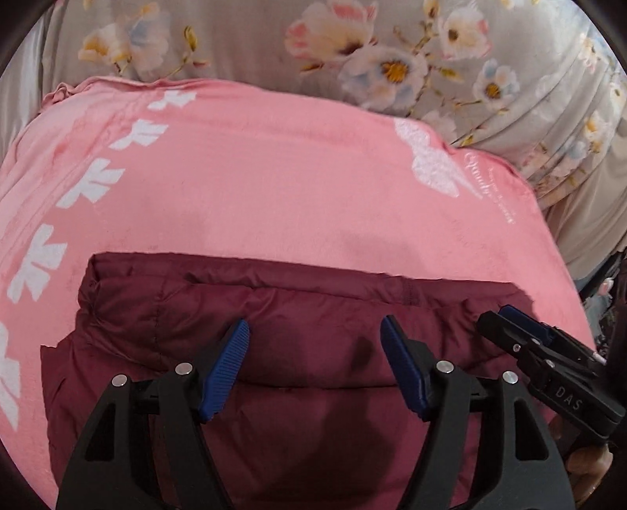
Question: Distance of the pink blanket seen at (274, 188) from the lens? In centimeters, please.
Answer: 28.6 cm.

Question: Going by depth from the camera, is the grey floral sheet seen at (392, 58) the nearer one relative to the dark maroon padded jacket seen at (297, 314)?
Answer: No.

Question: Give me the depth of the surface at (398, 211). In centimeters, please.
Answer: 31.5 cm.

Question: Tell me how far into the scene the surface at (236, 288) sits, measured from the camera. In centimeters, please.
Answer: 14.1 cm.

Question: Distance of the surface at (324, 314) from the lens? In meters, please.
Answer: 0.139 m.

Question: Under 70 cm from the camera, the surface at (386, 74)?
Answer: Yes.

